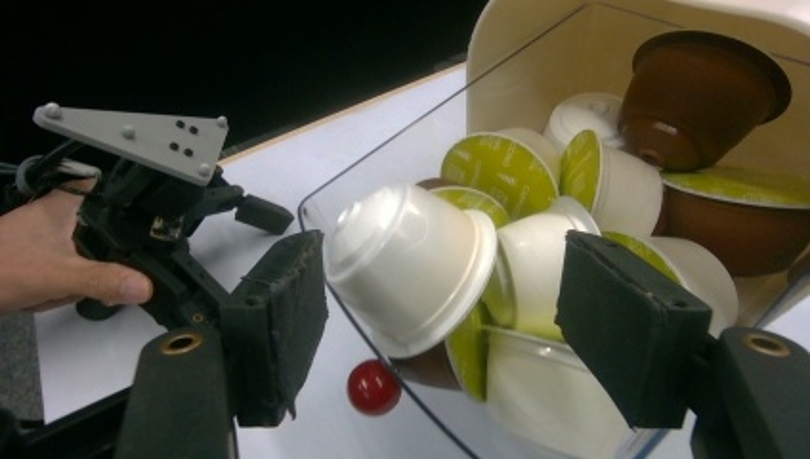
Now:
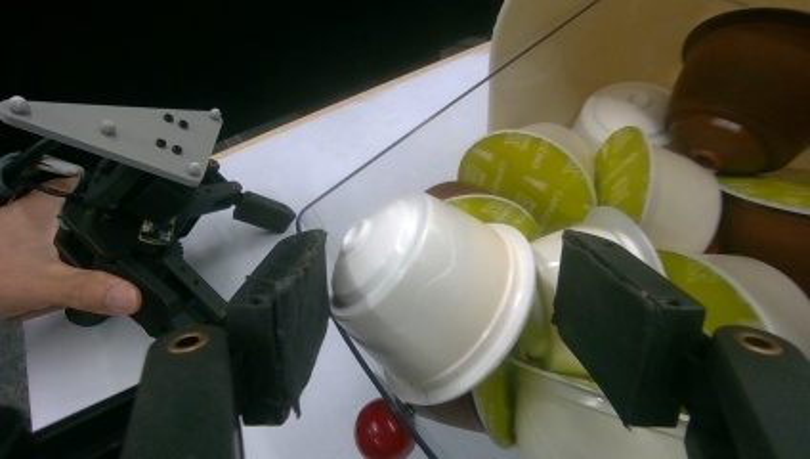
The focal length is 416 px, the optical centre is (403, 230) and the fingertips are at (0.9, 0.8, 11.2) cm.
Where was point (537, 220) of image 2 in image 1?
[508, 211]
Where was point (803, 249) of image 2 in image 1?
[727, 231]
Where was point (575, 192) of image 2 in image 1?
[541, 186]
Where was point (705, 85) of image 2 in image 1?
[649, 94]
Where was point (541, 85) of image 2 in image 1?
[515, 95]
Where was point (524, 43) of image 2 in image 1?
[498, 56]
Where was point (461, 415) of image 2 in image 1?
[439, 373]
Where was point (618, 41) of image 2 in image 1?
[581, 56]
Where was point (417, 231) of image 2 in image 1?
[397, 210]
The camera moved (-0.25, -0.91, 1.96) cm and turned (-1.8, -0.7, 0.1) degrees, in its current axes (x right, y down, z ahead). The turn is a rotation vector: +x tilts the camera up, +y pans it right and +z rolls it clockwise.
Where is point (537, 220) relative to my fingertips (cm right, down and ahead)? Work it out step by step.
Match in image 1: (508, 211)
Lens distortion: small
With the camera's turn undone = (508, 211) rotated by (1.8, 0.7, -0.1) degrees = (514, 198)
Disparity in x = 514 - 537 = -23 px
Pixels from centre = 514 - 403 = 111 px
Depth = (focal length * move right - pixels from centre * move ahead) / disparity = (416 * (-0.25) - 111 * 1.96) / (-23) = (-104 - 217.56) / (-23) = -321.56 / (-23) = 14.0 cm
Right of the camera = (x - centre x) * depth / focal length = (537 - 403) * 14.0 / 416 = 4.5 cm
Down from the camera = (y - centre y) * depth / focal length = (220 - 230) * 14.0 / 416 = -0.3 cm
From the fingertips = (right, down, depth) - fingertips = (4.5, -0.3, 14.0) - (0.9, 0.8, 11.2) = (3.6, -1.1, 2.8) cm
Would closing now pinch that exact spot? no
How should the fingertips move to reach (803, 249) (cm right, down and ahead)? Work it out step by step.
Match in image 1: (727, 231)
Lens distortion: small
With the camera's turn undone = (727, 231) rotated by (1.8, 0.7, -0.1) degrees = (735, 217)
Disparity in x = 735 - 803 = -68 px
Pixels from centre = 735 - 403 = 332 px
Depth = (focal length * move right - pixels from centre * move ahead) / disparity = (416 * (-0.25) - 332 * 1.96) / (-68) = (-104 - 650.72) / (-68) = -754.72 / (-68) = 11.1 cm
Right of the camera = (x - centre x) * depth / focal length = (803 - 403) * 11.1 / 416 = 10.7 cm
Down from the camera = (y - centre y) * depth / focal length = (249 - 230) * 11.1 / 416 = 0.5 cm
From the fingertips = (right, down, depth) - fingertips = (10.7, 0.5, 11.1) - (0.9, 0.8, 11.2) = (9.8, -0.3, -0.1) cm
Would closing now pinch that exact spot? no
